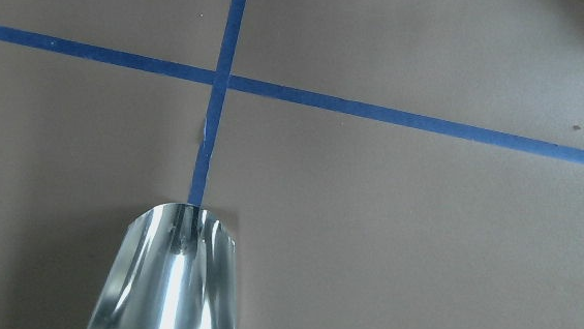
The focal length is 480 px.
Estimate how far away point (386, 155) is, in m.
0.341
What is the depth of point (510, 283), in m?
0.346
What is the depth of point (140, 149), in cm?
33.3
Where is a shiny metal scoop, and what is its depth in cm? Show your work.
Position in the image: (168, 289)
Edge pixels: (110, 273), (235, 273)
Size in the image = 235 - 110 = 125 px
Actual size ≈ 8.3 cm
Distance from the camera = focal length * actual size / size in the image = 480 * 8.3 / 125 = 31.9 cm
